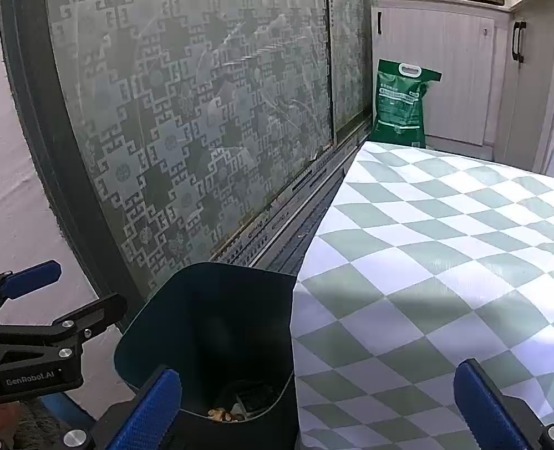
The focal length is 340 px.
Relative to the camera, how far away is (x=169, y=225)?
1.969ft

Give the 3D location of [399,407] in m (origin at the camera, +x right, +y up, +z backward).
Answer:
(0.077, -0.116, -0.186)

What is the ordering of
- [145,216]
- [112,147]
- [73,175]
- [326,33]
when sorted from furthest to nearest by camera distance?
[326,33] > [145,216] > [112,147] > [73,175]

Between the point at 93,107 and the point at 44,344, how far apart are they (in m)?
0.381

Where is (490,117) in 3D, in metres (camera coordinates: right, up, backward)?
(0.911, 0.507, -1.228)

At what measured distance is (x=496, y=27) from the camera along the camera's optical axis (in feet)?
3.281

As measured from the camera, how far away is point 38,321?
13.36 inches

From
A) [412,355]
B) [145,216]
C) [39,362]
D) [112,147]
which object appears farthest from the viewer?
[145,216]

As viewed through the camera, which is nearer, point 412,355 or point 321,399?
point 412,355

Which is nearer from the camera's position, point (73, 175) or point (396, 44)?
point (73, 175)

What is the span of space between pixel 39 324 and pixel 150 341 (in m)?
0.160

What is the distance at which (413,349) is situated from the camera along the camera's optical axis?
0.168 metres

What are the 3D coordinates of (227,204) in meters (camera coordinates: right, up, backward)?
(-0.110, 0.045, -0.745)

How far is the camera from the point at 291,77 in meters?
0.869

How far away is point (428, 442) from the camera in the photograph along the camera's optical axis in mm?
186

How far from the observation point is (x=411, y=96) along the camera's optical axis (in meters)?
1.306

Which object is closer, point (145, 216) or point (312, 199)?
point (145, 216)

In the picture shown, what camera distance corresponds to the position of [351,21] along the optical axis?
122.1 cm

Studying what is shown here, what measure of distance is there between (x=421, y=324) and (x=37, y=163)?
429 mm

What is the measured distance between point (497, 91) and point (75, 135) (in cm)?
148.2

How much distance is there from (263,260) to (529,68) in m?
0.874

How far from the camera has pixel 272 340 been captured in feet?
1.690

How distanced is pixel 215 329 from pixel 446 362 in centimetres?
43.5
